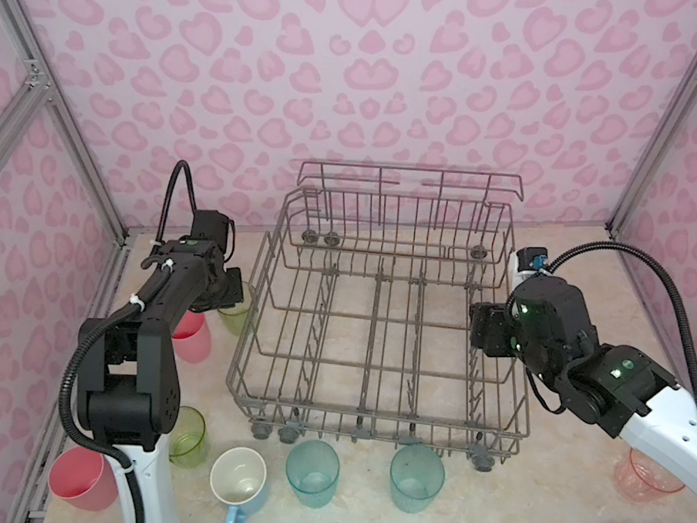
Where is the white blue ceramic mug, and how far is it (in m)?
(235, 470), 0.781 m
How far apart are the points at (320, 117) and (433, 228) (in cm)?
32.9
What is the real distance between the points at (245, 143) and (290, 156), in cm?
9.8
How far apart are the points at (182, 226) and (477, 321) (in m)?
0.824
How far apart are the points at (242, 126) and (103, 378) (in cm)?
65.8
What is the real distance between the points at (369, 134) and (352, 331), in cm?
40.7
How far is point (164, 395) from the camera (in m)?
0.556
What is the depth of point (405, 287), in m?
1.087
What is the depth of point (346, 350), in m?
1.022
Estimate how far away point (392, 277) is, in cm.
109.6
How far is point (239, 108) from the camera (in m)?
1.028
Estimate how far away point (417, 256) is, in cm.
110.7
